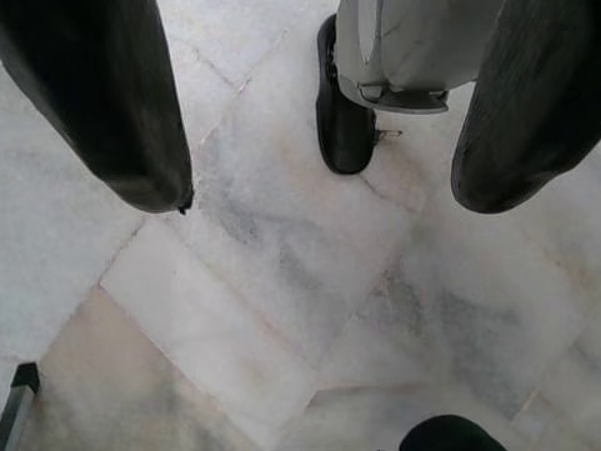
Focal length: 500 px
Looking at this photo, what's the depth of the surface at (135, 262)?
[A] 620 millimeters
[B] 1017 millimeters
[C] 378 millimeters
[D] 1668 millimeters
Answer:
A
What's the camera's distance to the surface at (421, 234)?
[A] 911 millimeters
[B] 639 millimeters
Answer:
B
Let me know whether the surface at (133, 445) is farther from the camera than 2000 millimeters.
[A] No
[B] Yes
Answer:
A
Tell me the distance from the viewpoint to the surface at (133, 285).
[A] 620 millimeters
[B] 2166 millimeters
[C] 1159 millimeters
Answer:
A
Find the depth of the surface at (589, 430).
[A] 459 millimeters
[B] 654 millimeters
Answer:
B
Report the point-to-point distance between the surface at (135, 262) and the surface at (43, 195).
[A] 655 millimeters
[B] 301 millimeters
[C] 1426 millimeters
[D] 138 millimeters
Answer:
D
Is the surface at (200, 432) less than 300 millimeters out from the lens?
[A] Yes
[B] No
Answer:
B
